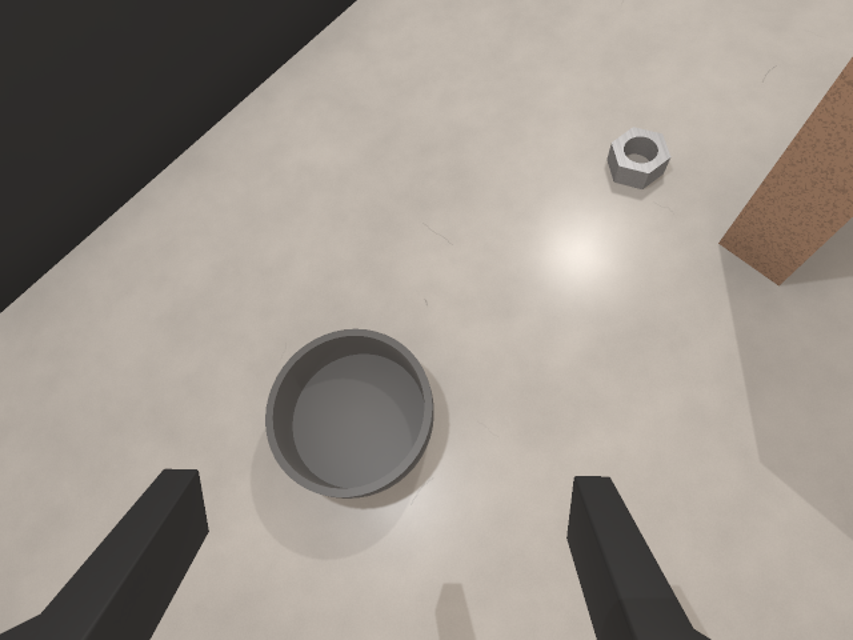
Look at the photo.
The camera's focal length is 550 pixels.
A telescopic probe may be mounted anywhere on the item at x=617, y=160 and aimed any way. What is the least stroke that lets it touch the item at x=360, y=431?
about 7.0 in

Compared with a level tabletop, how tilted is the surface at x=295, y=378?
about 85 deg

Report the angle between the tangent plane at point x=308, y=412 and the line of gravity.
about 90 deg

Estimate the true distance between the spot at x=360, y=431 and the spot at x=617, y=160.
about 9.0 in

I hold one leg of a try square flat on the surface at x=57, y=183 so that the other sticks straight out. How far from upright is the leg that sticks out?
about 90 deg

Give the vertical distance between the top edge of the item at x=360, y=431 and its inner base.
about 1.0 in

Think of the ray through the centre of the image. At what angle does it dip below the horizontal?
about 67 deg

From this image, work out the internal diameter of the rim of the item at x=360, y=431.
about 3.2 in

